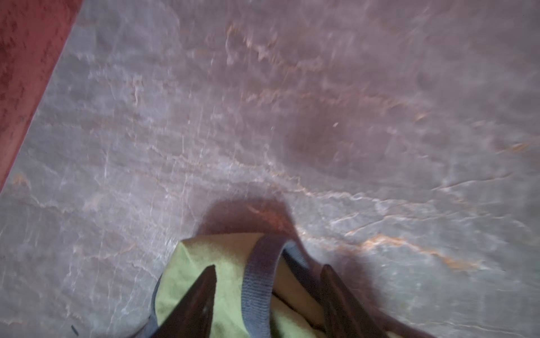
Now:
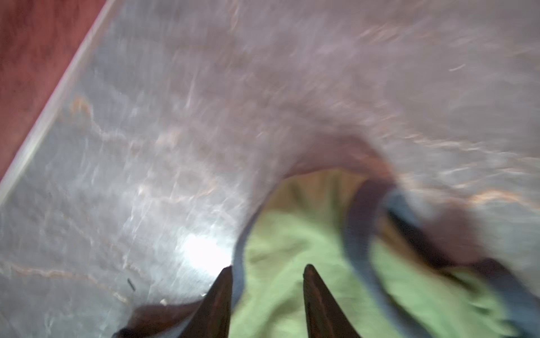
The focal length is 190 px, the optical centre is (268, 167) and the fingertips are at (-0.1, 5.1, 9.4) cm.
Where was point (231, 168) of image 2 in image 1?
[146, 227]
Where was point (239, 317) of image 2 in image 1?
out of view
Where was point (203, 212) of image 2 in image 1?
[127, 266]
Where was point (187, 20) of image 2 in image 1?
[97, 102]
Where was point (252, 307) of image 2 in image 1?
out of view
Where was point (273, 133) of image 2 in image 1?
[178, 195]
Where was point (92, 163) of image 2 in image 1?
[34, 229]
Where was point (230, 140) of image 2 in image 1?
[142, 204]
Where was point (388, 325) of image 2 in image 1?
out of view
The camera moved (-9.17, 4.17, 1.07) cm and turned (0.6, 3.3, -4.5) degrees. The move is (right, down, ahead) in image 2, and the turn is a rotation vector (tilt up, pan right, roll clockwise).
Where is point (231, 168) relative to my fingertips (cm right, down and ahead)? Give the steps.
Same point in image 1: (146, 227)
Lens distortion: small
Without the rotation = (146, 227) rotated by (-0.6, -3.3, 4.5) degrees = (125, 221)
Shift in x = 125 - 231 = -106 px
Pixels from centre = 125 - 268 = -143 px
Depth = (focal length * move right - pixels from centre * move ahead) / shift = (190 * (-9.17) - (-143) * 1.07) / (-106) = (-1742.3 - (-153.01)) / (-106) = -1589.29 / (-106) = 15.0 cm
Right of the camera = (x - centre x) * depth / focal length = (231 - 268) * 15.0 / 190 = -2.9 cm
Down from the camera = (y - centre y) * depth / focal length = (168 - 167) * 15.0 / 190 = 0.1 cm
From the fingertips = (right, down, depth) - fingertips = (-2.9, 0.1, 15.0) - (-0.1, 5.1, 9.4) = (-2.8, -5.0, 5.6) cm
If I closed now, would that point be between the fingertips? no
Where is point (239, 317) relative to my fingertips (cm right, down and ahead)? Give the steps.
Same point in image 1: out of view, so can't triangulate
Depth by eye: about 14.5 cm
Right of the camera: about -2.2 cm
Down from the camera: about 10.7 cm
From the fingertips = (right, down, depth) - fingertips = (-2.2, 10.7, 14.5) - (-0.1, 5.1, 9.4) = (-2.1, 5.6, 5.1) cm
If I closed now, would that point be between the fingertips? no
